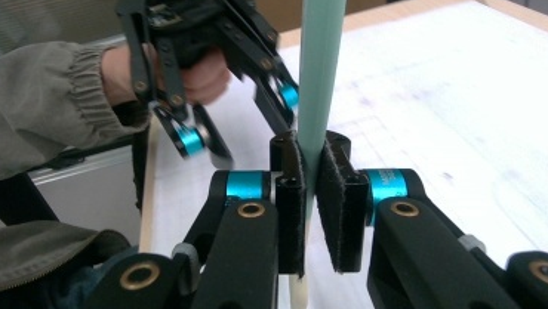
i need the depth for the point at (495,42)
Answer: Approximately 405 mm.
How far is the point at (373,27) from me, looking through this camera?
Answer: Looks like 491 mm.
I want to know how far the point at (237,222) is from the camera.
Answer: Around 66 mm.
For this image, is the point at (181,96) less than 290 mm away from the camera? Write 1 for yes and 0 for no.
Answer: 1
What distance is there between the point at (91,213) and the point at (373,27)?
Answer: 1193 mm or so.
Could you estimate how far the point at (91,213) is from the camera?
Answer: 1219 mm or so.
How far apart are the point at (237,222) and the point at (495,42) in real space, point to point?
Answer: 474 mm or so.
